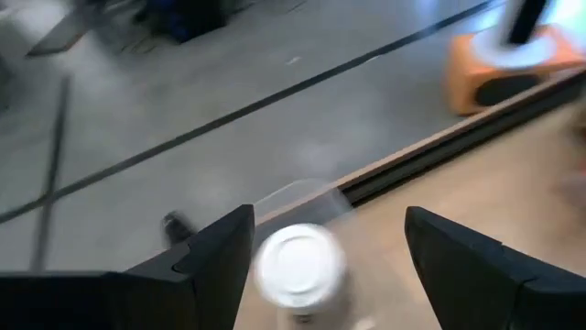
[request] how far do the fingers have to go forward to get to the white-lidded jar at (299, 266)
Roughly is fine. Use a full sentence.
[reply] Measured along the approach axis, the fingertips are short of the white-lidded jar at (299, 266) by 3 centimetres.
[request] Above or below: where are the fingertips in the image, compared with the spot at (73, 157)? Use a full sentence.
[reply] The fingertips appear below the spot at (73, 157) in the image.
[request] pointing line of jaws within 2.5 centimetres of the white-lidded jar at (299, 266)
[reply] no
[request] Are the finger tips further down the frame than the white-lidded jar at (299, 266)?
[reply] No.
